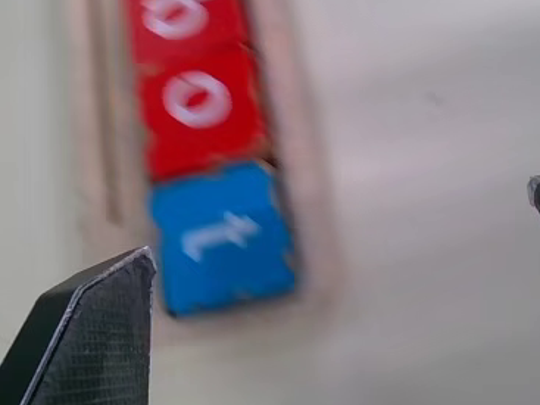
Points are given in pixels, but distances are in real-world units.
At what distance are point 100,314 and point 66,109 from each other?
8.5 cm

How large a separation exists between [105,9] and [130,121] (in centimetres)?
3.4

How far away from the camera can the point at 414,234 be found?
0.459 ft

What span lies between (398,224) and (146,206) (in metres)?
0.06

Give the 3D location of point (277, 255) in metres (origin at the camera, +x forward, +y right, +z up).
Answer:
(0.134, 0.002, -0.012)

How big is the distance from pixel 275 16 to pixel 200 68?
27mm

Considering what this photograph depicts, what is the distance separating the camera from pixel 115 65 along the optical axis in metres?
0.15

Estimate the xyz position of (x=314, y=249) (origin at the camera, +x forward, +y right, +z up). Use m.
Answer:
(0.138, 0.011, -0.011)

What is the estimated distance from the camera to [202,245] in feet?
0.44

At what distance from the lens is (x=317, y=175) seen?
0.14 metres

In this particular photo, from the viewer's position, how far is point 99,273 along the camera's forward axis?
0.09 m

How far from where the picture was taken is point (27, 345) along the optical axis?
7.0cm

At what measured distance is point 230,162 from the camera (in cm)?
13.9

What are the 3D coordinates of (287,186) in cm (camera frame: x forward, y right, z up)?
(14.2, 0.4, 0.4)

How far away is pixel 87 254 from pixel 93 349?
0.07 meters

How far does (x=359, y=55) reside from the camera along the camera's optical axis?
15.3cm

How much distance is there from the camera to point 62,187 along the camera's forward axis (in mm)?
146

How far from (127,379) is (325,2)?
11.3cm
